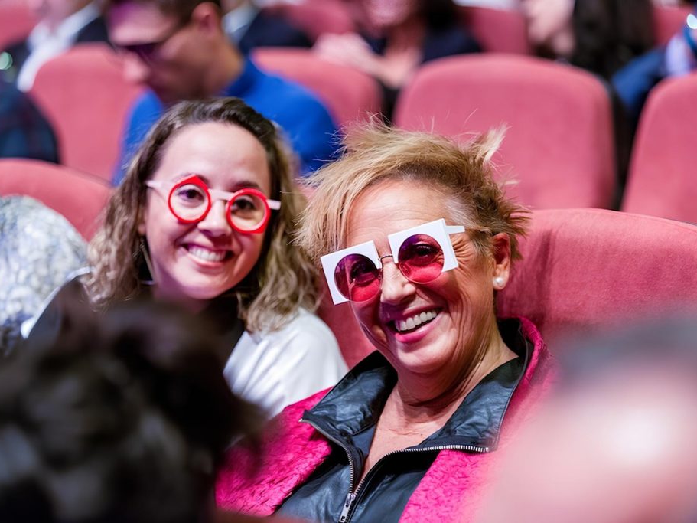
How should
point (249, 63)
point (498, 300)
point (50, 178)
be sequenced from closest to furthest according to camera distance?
point (498, 300)
point (50, 178)
point (249, 63)

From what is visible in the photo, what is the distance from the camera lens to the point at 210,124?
1.88 meters

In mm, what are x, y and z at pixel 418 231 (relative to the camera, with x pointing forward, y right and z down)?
(1485, 103, -44)

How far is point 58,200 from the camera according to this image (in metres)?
2.29

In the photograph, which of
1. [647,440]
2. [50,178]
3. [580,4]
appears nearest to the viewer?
[647,440]

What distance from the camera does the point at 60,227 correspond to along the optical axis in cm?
207

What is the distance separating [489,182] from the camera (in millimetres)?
1605

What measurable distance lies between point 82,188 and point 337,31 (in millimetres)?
1966

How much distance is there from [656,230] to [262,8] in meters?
2.77

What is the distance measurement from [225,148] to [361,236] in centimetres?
42

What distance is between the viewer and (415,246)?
58.9 inches

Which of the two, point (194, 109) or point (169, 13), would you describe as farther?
point (169, 13)

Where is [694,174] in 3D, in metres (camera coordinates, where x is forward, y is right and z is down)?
(2.28, 0.79, -0.20)

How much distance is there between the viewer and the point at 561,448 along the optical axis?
59 cm

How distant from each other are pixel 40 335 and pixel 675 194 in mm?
1810

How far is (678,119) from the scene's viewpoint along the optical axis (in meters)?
2.33

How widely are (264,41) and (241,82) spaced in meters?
1.24

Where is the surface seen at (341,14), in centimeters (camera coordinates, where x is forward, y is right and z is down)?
(406, -3, -100)

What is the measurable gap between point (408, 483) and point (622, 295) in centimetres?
48

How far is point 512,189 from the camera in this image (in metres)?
2.57

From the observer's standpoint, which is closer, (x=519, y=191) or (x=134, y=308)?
(x=134, y=308)

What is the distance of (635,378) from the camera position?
58 centimetres

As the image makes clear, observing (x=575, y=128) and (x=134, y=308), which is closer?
(x=134, y=308)
